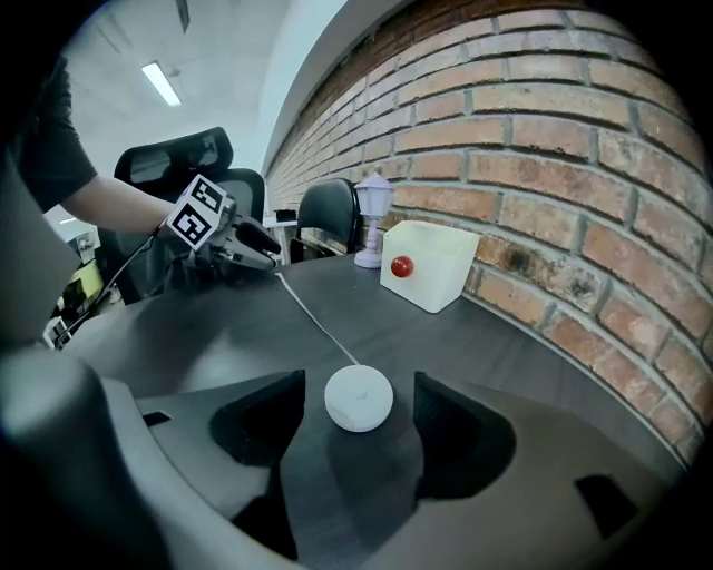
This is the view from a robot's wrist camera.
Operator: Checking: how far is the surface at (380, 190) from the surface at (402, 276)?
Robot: roughly 17.8 cm
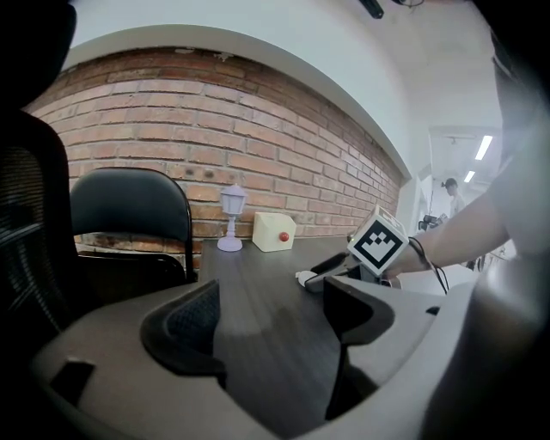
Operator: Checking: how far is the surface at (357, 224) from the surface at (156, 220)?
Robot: roughly 104.4 cm
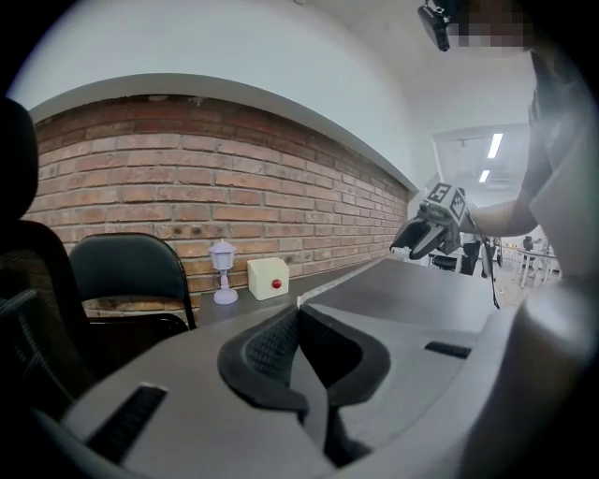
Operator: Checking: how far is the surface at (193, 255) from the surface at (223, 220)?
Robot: roughly 15.3 cm
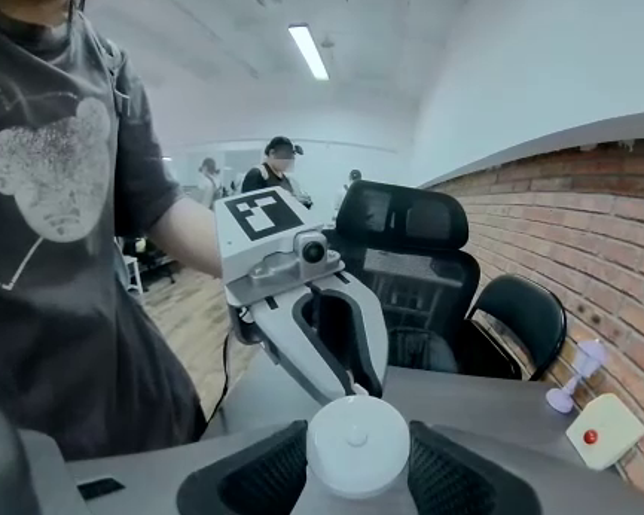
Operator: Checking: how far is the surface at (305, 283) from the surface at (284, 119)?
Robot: roughly 426.5 cm
